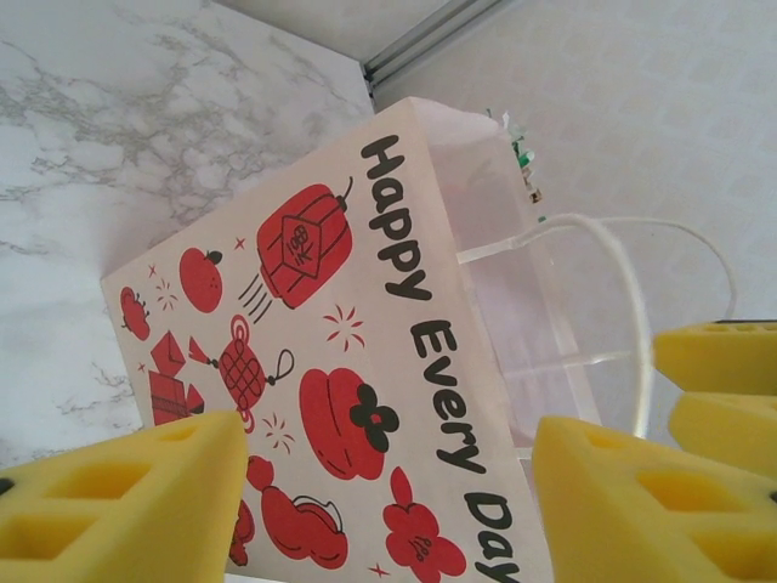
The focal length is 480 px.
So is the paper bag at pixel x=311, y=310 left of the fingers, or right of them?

It's left for the paper bag at pixel x=311, y=310.

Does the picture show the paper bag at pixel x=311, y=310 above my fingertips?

Yes.

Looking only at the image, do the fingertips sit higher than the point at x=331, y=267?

No.

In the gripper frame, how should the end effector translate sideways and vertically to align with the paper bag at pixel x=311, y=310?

Move 38 mm left and 44 mm down.

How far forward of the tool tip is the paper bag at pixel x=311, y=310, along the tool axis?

118 mm or so.

